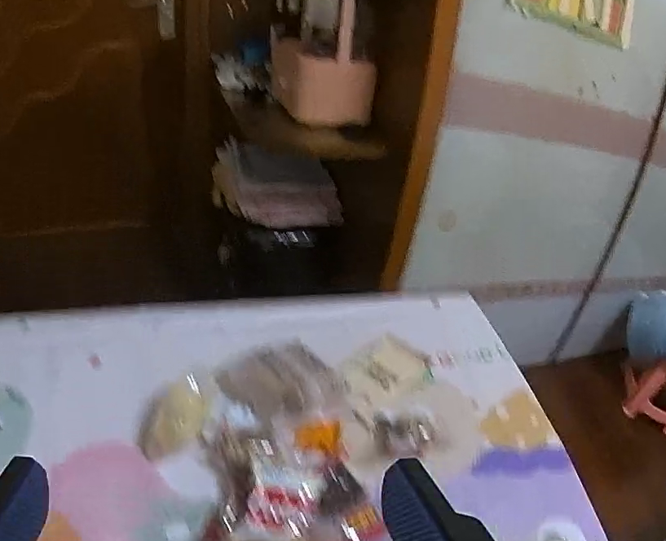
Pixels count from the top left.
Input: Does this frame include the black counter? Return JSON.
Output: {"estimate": false}
Input: I need to know which of point (382, 32) and point (496, 405) is farther from the camera. Return JSON.
Output: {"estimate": "point (382, 32)"}
